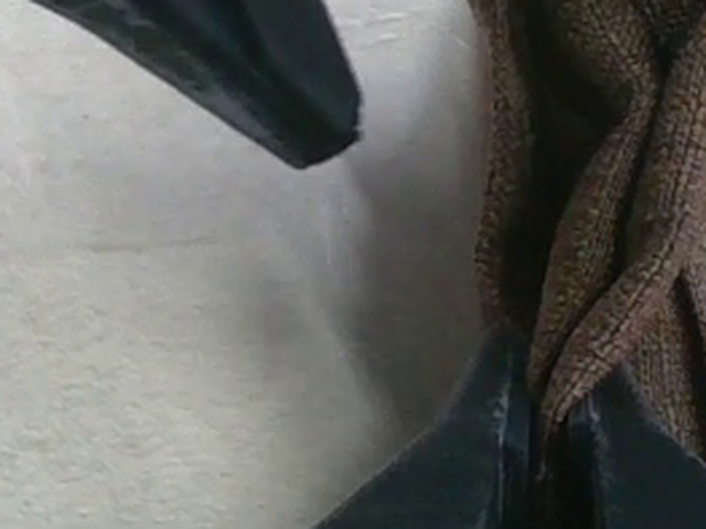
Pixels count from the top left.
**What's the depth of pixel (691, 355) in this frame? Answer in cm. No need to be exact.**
14 cm

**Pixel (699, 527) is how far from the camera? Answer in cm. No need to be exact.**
8 cm

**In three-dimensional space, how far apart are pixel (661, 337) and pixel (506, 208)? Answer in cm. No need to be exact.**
3 cm

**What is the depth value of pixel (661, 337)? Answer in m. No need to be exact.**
0.14 m

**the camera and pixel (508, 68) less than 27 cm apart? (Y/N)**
Y

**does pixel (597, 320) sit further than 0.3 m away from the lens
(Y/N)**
N

